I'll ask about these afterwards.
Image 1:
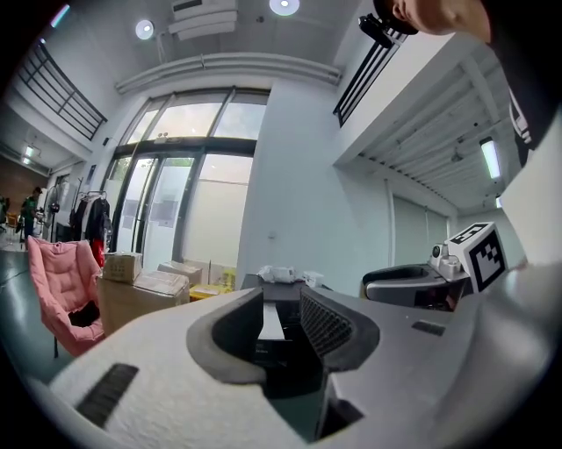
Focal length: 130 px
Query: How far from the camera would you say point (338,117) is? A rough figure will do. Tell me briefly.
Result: Its depth is about 2.0 m.
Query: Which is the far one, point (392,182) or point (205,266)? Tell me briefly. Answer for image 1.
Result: Point (392,182) sits farther back.
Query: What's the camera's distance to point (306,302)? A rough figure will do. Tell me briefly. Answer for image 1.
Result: Depth: 0.1 m.
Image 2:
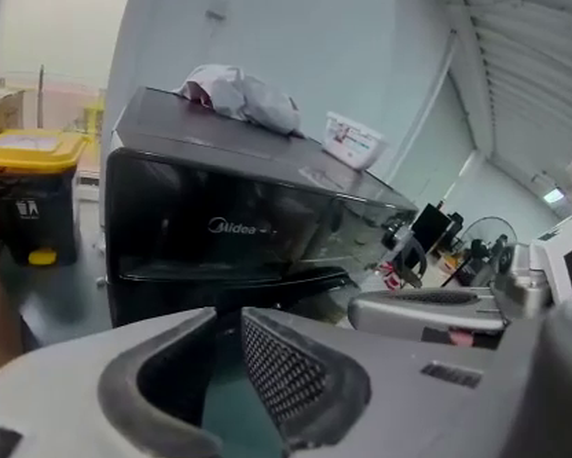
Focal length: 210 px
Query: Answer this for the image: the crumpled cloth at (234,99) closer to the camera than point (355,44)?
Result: yes
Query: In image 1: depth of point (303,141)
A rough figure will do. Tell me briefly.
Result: Point (303,141) sits about 1.9 m away.
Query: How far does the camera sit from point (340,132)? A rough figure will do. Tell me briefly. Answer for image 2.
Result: 0.5 m, roughly.
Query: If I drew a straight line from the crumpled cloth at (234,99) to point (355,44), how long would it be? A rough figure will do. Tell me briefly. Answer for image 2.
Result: Straight line: 1.2 m.
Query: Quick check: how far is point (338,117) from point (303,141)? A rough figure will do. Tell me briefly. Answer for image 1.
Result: The distance is about 1.1 m.
